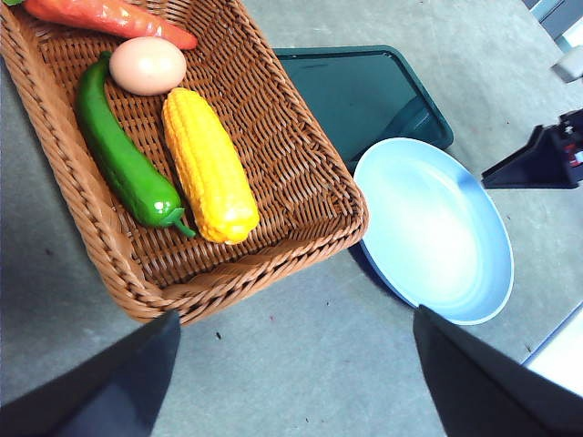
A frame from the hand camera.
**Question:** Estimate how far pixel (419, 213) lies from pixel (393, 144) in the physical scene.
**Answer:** It comes to 3.1 in.

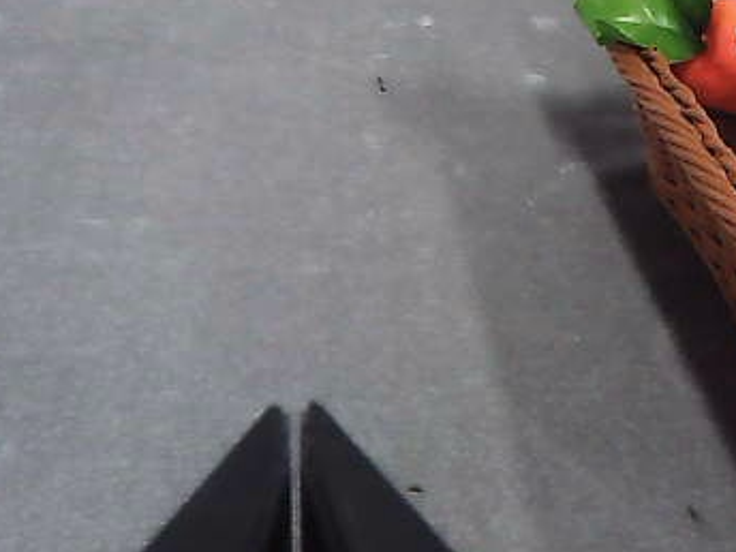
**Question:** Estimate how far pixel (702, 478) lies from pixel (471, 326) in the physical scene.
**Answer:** It comes to 3.3 in.

